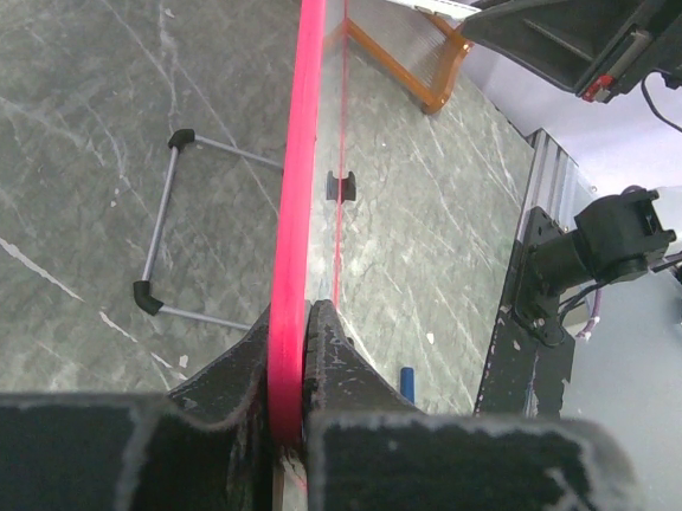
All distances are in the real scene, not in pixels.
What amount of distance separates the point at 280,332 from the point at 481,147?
645 mm

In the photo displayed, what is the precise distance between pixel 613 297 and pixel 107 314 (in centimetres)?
69.0

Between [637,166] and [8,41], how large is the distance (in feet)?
2.764

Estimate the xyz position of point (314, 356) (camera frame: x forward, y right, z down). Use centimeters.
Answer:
(10.0, -0.5, 2.0)

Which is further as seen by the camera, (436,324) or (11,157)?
(436,324)

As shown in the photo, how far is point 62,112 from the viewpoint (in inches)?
13.80

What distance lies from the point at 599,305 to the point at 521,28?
51.6 cm

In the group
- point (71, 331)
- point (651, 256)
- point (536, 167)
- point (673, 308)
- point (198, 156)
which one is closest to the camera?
point (71, 331)

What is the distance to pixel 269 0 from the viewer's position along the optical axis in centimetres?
53.0

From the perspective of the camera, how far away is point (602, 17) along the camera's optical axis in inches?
11.16

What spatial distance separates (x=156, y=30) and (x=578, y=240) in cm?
48.4

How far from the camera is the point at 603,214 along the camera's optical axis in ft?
1.793

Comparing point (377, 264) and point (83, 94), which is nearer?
point (83, 94)

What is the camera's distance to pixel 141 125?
0.385 meters

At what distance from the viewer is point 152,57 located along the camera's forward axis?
1.359 ft

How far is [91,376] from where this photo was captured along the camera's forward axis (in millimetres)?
303

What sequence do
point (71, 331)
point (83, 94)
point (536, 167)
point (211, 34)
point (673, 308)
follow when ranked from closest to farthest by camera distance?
point (71, 331)
point (83, 94)
point (211, 34)
point (536, 167)
point (673, 308)

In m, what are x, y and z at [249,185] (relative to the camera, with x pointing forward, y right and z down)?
(0.427, -0.078, -0.059)

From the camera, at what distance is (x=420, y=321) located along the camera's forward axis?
0.493 meters

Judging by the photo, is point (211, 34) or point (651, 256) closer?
point (211, 34)

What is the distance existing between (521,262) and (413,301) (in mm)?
201

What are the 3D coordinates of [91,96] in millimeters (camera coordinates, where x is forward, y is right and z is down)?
(368, -185, -118)

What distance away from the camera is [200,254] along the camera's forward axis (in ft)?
1.236
